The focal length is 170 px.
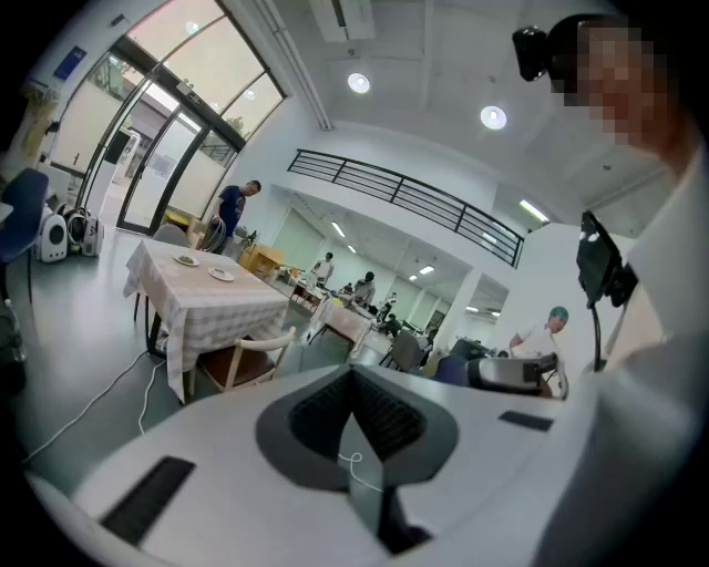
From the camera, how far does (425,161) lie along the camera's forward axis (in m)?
3.28

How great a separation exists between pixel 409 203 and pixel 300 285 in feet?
9.77

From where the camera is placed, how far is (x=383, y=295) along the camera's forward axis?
589.0 centimetres

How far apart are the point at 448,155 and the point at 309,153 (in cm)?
360.4

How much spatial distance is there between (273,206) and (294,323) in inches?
140.78

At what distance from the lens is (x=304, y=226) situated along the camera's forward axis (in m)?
5.61

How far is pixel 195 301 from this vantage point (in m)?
0.46

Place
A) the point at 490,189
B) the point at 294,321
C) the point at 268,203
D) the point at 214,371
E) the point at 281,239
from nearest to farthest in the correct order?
the point at 214,371 < the point at 294,321 < the point at 490,189 < the point at 268,203 < the point at 281,239

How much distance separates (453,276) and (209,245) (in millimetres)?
5526

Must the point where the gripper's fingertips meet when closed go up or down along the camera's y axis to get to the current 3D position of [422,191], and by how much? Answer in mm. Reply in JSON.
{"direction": "up", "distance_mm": 2138}

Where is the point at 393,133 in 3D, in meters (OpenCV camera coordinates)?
(1.158, -3.962, 3.440)

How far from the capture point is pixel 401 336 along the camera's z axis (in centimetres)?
186.7

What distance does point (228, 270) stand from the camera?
3.053 ft

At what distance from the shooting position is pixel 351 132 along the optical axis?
12.095ft

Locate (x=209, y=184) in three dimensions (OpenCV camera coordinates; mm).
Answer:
(-3029, -2164, 2672)

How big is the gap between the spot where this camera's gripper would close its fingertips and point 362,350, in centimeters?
302.2

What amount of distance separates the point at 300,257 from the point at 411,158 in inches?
183.39

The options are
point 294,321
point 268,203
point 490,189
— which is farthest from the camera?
point 268,203

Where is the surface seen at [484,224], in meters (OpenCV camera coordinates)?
(2.980, -1.321, 2.994)

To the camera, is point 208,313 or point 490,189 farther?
point 490,189

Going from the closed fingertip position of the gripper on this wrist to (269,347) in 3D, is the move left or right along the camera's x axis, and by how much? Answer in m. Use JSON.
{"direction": "left", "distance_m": 0.329}

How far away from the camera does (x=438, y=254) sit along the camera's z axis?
12.206 ft

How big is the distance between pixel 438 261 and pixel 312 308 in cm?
341.9

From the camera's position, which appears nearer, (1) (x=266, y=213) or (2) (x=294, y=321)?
(2) (x=294, y=321)

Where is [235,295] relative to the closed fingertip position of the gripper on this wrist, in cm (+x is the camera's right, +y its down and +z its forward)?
(-54.7, 0.0, 59.0)

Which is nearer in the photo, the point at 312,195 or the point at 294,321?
the point at 294,321

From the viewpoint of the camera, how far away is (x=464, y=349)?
2233 mm
